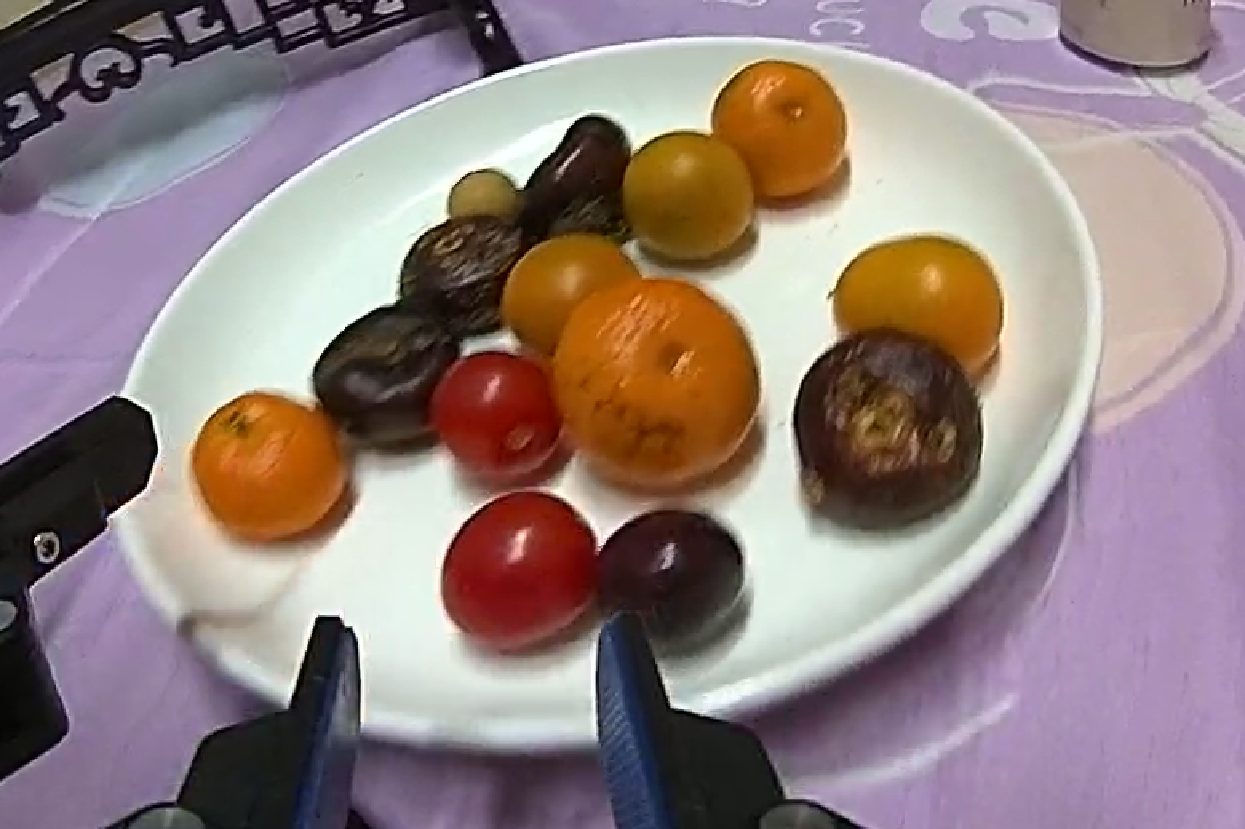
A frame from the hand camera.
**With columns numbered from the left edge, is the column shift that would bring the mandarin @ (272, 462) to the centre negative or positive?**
positive

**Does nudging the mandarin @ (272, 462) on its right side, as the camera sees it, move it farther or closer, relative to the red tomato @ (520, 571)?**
farther

